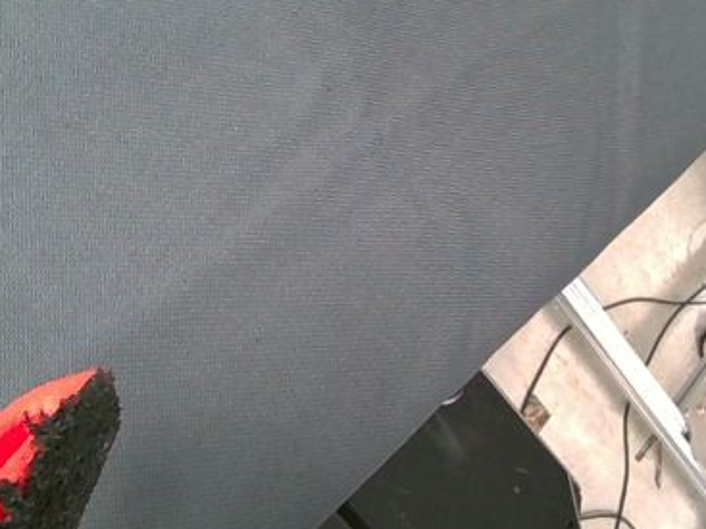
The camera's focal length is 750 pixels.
- depth at point (628, 85): 0.229 meters
- point (695, 158) distance from lens: 0.236 meters
- sensor-to-point (412, 333) distance: 0.190 meters
- point (216, 464) distance from lens: 0.169 meters
- depth of point (408, 64): 0.202 meters
- depth reading for point (362, 158): 0.193 meters
